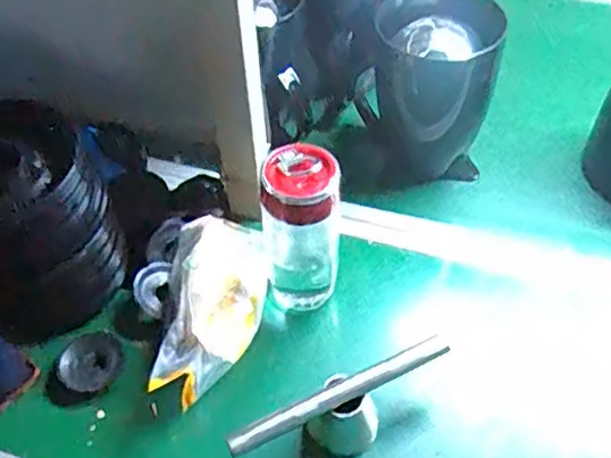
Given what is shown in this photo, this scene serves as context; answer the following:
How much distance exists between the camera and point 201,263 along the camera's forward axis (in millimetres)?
654

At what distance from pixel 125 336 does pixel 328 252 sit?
220 mm

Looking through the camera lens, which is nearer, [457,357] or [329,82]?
[457,357]

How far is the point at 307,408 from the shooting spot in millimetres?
555

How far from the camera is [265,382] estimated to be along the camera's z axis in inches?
24.75

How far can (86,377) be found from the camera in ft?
2.067

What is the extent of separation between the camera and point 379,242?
74.8cm

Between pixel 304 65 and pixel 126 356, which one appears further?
pixel 304 65

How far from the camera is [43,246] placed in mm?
611

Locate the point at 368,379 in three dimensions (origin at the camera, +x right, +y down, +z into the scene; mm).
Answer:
(52, 125, 573)

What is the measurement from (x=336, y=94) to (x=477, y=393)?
417mm

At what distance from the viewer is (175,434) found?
606mm

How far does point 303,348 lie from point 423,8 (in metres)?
0.385

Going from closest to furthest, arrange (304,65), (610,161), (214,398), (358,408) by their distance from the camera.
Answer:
(358,408), (214,398), (610,161), (304,65)

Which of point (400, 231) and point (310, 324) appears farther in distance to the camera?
point (400, 231)

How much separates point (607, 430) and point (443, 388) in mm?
145

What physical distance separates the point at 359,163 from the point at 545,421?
368 mm

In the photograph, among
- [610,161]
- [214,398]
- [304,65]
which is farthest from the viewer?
[304,65]

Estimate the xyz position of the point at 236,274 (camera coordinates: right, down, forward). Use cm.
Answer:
(-6.8, 4.5, 67.7)

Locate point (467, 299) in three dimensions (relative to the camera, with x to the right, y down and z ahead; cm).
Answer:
(16.6, 7.2, 70.5)

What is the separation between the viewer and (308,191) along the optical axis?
571mm

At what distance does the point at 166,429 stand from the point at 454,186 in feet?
1.391

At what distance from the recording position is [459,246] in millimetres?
763
